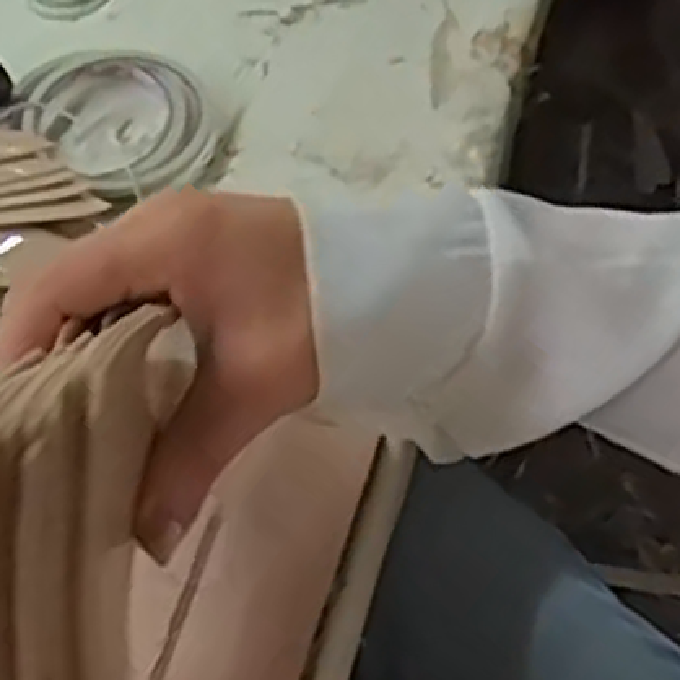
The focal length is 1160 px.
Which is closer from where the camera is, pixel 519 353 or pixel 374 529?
pixel 519 353

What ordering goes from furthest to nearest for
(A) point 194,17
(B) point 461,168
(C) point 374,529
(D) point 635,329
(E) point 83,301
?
(A) point 194,17 → (B) point 461,168 → (C) point 374,529 → (D) point 635,329 → (E) point 83,301

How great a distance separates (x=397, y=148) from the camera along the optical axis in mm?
565

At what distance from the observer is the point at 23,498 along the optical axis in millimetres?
247

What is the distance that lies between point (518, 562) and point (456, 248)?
0.247 meters

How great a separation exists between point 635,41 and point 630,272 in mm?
1317

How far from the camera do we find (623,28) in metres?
1.587

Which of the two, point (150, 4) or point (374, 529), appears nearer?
point (374, 529)

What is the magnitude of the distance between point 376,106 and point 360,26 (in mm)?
54

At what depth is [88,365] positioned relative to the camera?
261 millimetres

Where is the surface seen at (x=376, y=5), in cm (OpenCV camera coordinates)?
(1.8, -17.4, 61.9)

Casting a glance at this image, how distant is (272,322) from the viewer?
32.6cm

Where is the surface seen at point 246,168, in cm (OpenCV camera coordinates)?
(-4.5, -8.2, 55.9)

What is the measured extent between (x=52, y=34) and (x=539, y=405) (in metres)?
0.366

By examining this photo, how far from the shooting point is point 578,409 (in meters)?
0.370

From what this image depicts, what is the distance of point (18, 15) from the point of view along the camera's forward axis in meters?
0.615

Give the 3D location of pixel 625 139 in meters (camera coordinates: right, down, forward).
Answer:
(0.351, -0.248, 1.493)

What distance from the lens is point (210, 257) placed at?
32.2cm

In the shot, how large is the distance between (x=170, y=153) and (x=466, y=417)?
0.247 metres

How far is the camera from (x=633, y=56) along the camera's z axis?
5.142 ft

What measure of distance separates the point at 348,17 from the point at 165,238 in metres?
0.333

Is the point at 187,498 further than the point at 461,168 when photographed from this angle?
No

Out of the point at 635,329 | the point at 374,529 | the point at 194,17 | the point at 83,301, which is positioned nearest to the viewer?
the point at 83,301
